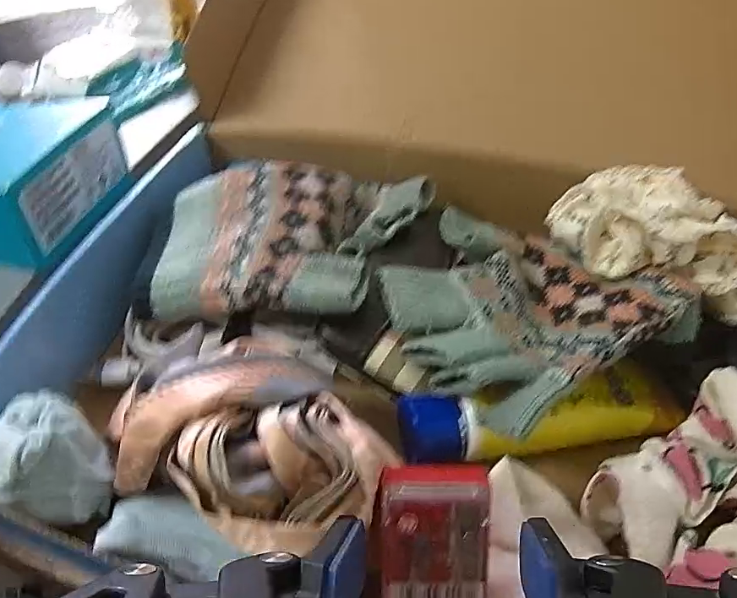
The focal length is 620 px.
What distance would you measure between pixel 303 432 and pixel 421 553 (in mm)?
50

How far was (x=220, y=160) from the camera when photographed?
0.357 meters

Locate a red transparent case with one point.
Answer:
[434, 543]

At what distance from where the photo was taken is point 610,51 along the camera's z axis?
0.314 meters

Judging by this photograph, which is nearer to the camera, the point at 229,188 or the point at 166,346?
the point at 166,346

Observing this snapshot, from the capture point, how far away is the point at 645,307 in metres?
0.225

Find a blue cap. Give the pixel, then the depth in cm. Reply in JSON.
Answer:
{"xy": [433, 430], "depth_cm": 21.8}

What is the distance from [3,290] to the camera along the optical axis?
0.961 feet

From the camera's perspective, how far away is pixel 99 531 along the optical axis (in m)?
0.204

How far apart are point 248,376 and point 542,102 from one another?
8.59 inches

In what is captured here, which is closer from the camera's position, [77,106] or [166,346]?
[166,346]

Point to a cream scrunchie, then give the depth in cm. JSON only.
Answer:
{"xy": [664, 231], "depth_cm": 23.2}

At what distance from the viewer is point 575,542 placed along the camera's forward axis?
181mm

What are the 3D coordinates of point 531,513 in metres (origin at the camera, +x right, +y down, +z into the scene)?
(0.052, 0.069, 0.190)

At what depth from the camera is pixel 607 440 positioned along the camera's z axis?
23.5 centimetres

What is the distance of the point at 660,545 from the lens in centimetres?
17.2

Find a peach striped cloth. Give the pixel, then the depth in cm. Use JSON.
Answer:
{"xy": [250, 442], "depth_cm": 17.1}

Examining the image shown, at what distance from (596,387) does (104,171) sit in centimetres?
27.7

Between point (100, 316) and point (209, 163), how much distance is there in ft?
0.389

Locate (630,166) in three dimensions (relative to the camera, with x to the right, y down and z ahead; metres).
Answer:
(0.128, -0.069, 0.291)

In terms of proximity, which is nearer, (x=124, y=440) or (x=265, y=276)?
(x=124, y=440)
